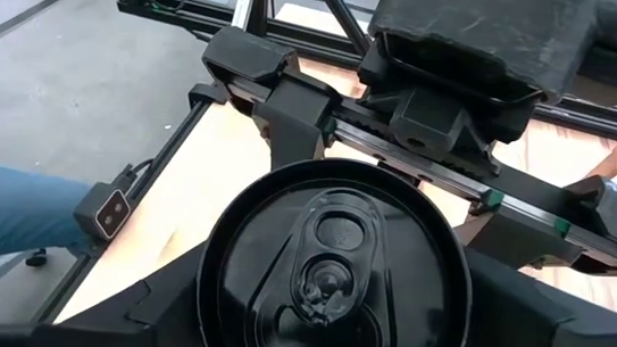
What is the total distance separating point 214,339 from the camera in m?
0.070

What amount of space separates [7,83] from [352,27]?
187.7cm

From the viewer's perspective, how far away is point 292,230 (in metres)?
0.077

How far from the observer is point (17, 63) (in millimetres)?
1812

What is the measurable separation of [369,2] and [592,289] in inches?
106.76

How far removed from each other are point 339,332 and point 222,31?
4.78 inches

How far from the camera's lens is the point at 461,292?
0.073 meters

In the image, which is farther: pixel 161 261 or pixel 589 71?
pixel 161 261

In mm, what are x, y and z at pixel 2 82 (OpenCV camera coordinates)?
(-1460, -434, 1708)

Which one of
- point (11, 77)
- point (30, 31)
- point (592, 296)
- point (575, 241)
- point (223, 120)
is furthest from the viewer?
point (30, 31)

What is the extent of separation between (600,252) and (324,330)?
0.334 feet

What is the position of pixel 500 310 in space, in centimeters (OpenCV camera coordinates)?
(3.7, 2.7, 7.2)

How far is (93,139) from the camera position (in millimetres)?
1548

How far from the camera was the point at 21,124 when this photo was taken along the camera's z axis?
1.552 m

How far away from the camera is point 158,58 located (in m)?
1.975

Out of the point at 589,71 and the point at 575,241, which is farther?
the point at 575,241

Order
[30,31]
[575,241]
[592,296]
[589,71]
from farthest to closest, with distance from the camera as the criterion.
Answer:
[30,31] → [592,296] → [575,241] → [589,71]

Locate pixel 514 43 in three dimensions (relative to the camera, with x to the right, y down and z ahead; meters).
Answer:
(0.046, -0.029, 0.085)

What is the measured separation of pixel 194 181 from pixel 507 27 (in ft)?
1.402

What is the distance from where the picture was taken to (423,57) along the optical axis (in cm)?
11.2

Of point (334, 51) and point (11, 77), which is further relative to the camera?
point (11, 77)

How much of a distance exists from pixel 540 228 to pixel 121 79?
205.4 cm

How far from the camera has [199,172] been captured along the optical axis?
0.476m
